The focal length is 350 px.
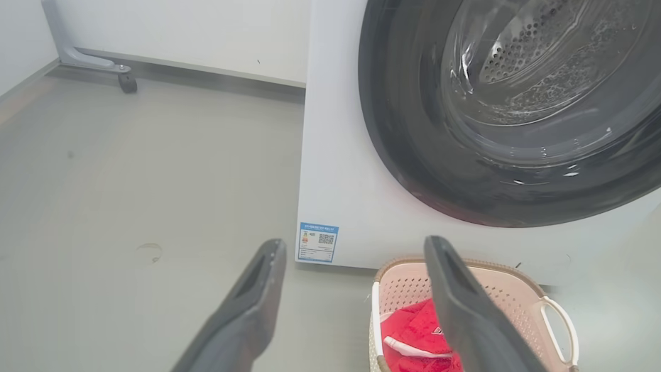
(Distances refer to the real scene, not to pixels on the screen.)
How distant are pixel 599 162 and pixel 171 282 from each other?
74.5 centimetres

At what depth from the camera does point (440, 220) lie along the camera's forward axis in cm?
59.0

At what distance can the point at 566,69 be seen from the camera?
437mm

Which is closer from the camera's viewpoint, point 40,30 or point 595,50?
point 595,50

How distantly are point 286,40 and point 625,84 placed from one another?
897 millimetres

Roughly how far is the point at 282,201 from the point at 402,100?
1.672 ft

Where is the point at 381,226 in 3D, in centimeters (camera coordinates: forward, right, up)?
(60.8, 9.1, -7.2)

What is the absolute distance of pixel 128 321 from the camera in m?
0.605

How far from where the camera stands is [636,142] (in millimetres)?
432

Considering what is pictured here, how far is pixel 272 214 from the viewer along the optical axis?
2.742 ft

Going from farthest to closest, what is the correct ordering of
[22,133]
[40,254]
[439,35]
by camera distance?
[22,133] → [40,254] → [439,35]

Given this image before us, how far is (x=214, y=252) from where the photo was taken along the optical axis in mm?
735

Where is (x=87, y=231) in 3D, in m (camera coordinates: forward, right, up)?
(0.746, -0.498, -0.094)

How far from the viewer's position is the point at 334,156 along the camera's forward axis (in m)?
0.515

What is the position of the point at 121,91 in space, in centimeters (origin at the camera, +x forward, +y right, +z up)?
(118.6, -65.7, 29.5)

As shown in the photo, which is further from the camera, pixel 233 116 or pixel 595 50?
pixel 233 116

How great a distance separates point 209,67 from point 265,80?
175mm

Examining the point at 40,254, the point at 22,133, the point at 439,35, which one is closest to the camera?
the point at 439,35

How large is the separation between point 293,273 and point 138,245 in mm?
320

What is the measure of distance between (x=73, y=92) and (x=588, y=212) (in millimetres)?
1393

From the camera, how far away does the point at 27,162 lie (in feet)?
2.908

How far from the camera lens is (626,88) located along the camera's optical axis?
1.400 feet
